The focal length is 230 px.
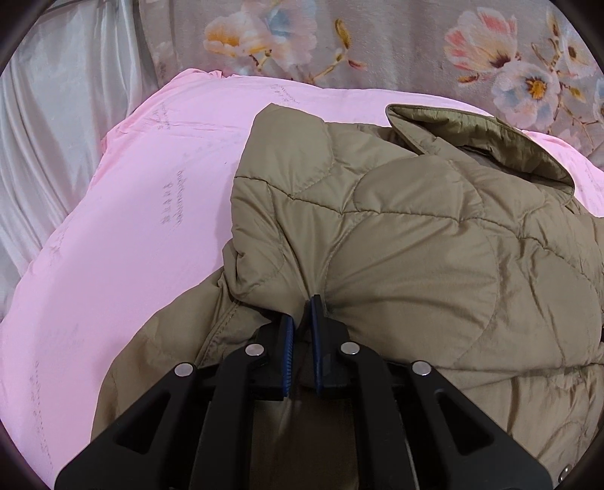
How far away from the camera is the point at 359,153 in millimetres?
163

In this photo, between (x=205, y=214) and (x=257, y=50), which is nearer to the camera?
(x=205, y=214)

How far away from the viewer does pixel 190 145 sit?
0.867ft

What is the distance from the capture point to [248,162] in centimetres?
14.8

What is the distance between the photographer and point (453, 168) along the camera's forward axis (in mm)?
151

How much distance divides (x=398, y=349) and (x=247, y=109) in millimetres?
356

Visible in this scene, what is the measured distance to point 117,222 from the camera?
20.0 cm

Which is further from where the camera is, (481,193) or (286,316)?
(481,193)

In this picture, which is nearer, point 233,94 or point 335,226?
point 335,226

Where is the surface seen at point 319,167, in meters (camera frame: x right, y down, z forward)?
(0.012, -0.053, 0.154)

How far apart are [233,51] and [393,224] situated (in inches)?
22.05

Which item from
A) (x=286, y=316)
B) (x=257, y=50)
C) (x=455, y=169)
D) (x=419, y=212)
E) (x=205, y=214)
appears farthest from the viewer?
(x=257, y=50)

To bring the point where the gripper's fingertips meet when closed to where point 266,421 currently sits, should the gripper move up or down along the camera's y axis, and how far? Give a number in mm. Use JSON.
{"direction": "down", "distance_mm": 41}

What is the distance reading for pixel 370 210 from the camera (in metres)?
0.137

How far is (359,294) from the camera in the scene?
0.357 feet

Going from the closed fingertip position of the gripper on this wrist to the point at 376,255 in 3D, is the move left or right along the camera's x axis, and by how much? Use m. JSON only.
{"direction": "right", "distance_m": 0.040}

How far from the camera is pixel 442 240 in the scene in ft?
0.372

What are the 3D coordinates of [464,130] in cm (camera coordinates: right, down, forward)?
(18.2, -12.7, 18.9)

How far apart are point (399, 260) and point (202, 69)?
649mm

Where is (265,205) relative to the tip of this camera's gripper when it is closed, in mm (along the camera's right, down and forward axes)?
(-21, -58, 5)

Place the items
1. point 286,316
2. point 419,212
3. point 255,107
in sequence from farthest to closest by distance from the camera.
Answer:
1. point 255,107
2. point 419,212
3. point 286,316

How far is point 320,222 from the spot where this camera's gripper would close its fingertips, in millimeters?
49

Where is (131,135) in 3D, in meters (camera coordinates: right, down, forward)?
(-0.301, -0.193, 0.294)

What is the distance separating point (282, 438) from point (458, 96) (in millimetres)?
611

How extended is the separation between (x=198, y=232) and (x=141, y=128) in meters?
0.302

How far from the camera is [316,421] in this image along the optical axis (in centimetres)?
7.7

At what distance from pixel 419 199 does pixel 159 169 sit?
290 millimetres
